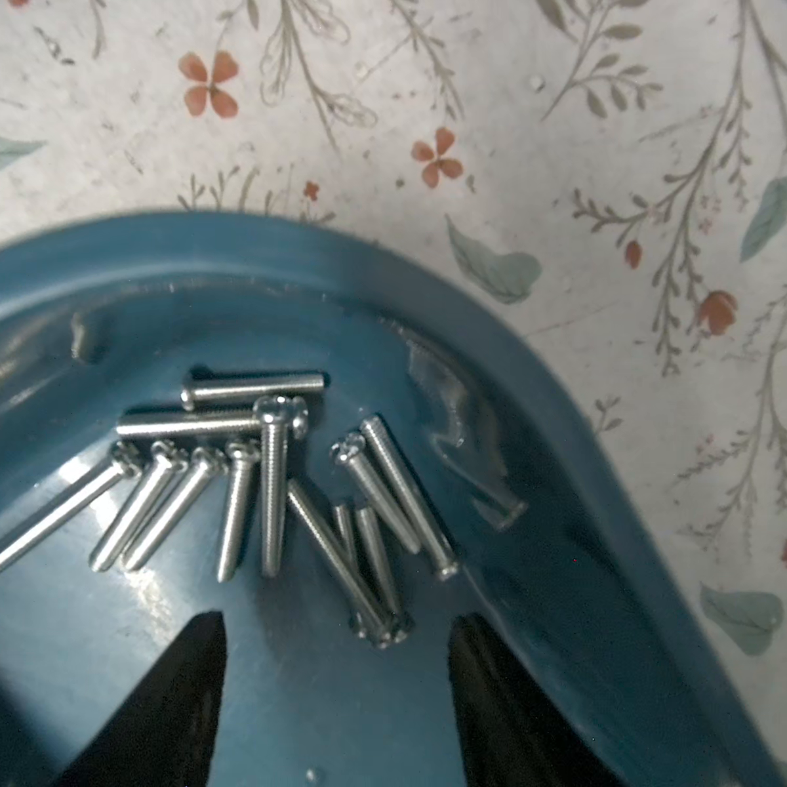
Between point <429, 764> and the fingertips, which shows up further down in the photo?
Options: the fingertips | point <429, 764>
point <429, 764>
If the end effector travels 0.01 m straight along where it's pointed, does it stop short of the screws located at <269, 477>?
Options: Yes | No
Yes
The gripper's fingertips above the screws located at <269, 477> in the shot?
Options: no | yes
no
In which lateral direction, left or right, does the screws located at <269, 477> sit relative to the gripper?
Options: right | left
left
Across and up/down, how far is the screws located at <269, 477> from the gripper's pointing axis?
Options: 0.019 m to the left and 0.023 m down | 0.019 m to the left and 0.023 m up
0.019 m to the left and 0.023 m up
